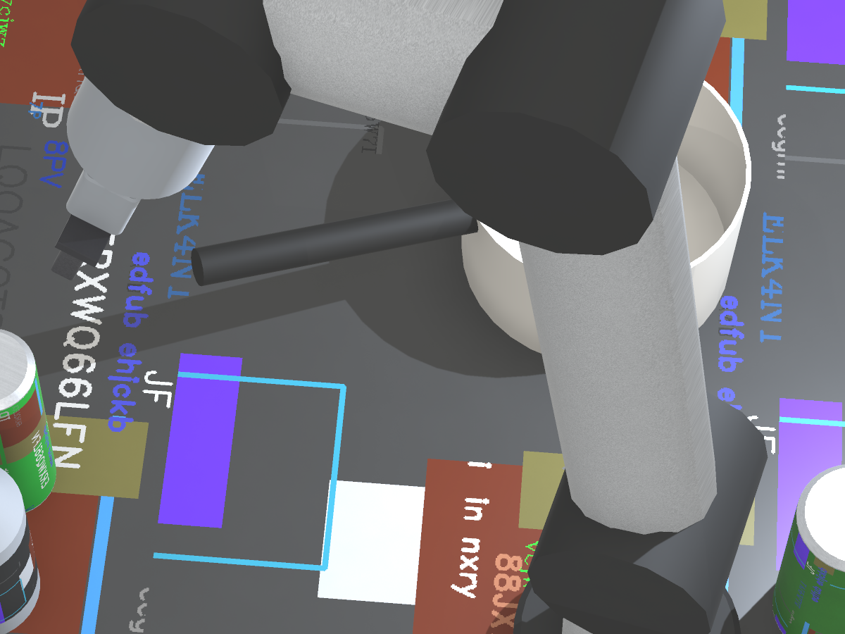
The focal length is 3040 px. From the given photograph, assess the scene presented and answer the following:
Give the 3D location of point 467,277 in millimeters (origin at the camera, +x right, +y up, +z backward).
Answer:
(28, 24, -1843)

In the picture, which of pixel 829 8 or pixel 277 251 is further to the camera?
pixel 829 8

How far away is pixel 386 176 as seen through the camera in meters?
1.883

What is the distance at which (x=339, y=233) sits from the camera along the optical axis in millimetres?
1732

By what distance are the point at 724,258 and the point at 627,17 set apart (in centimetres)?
57.0

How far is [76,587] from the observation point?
1.740 metres

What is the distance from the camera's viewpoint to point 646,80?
121.8 cm

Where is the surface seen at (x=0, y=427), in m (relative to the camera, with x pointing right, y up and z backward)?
(-0.232, -0.061, -1.666)

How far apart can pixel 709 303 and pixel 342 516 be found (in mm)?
256

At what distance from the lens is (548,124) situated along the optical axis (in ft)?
3.930

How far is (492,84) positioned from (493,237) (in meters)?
0.539

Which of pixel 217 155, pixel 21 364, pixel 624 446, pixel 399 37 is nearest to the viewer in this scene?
pixel 399 37

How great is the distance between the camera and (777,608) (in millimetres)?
1721

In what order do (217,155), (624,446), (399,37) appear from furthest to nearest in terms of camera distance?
(217,155), (624,446), (399,37)

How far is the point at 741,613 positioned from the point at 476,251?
26.3 cm

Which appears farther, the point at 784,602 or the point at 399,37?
the point at 784,602

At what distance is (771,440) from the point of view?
1.794 metres

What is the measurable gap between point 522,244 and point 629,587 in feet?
0.843

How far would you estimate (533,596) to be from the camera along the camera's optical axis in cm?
170.3

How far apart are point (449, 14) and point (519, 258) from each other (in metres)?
0.506

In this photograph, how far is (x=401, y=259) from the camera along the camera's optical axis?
6.079 feet

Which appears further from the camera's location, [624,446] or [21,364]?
[21,364]

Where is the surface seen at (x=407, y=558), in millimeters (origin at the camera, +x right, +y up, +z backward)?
(-9, -140, -1752)
